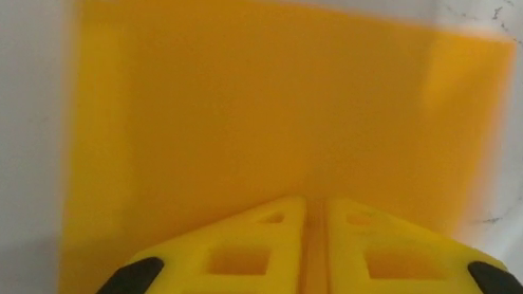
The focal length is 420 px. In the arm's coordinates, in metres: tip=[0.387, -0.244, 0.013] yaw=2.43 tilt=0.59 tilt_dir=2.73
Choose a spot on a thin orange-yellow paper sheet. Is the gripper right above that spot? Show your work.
Thin orange-yellow paper sheet: pixel (219, 106)
Where the gripper would land: (315, 216)
Error right in the picture: about -0.020 m
Error up in the picture: about 0.031 m
Picture right, in the arm's axes = (cos(yaw), sin(yaw)) = (cos(2.43), sin(2.43)) = (-0.757, 0.653)
Picture up, in the arm's axes = (-sin(yaw), cos(yaw)) = (-0.653, -0.757)
Move = error right * picture right + error up * picture up = -0.020 * (-0.757, 0.653) + 0.031 * (-0.653, -0.757) = (-0.005, -0.037) m
Goal = tip + move = (0.387, -0.244) + (-0.005, -0.037) = (0.382, -0.281) m
Length of the move = sqrt((-0.005)^2 + (-0.037)^2) = 0.037 m
Lined up (within 0.02 m)? 0.037 >= 0.02, so no
